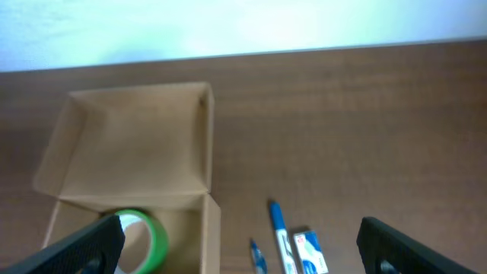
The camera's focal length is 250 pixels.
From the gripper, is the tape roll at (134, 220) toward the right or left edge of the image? left
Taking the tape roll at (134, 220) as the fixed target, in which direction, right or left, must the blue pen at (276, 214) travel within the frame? left
